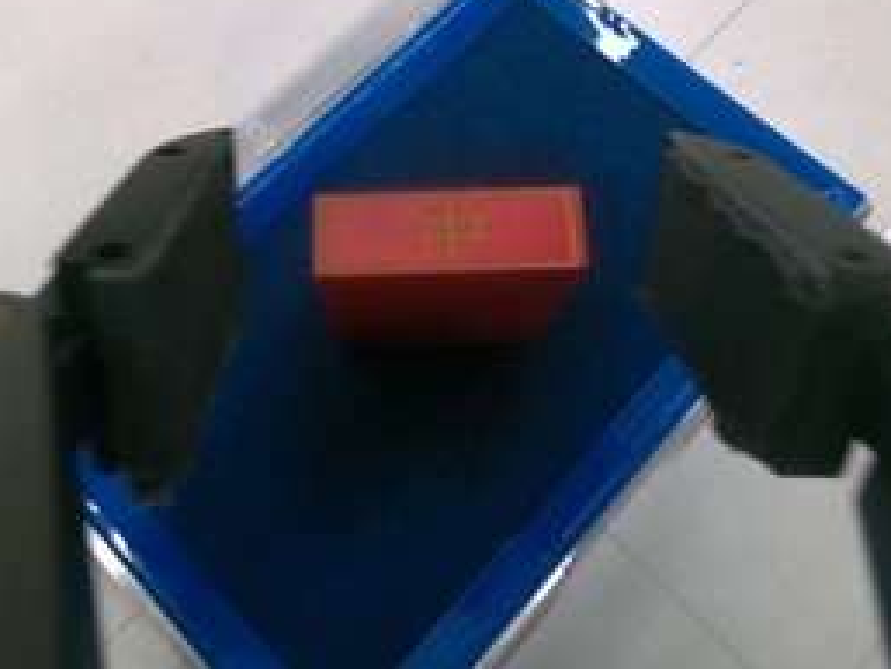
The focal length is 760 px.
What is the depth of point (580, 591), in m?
0.129
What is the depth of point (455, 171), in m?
0.140
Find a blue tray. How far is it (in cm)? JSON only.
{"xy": [407, 476], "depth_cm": 12.2}
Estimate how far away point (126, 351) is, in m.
0.075
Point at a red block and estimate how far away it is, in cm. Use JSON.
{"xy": [448, 265], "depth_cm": 9.5}
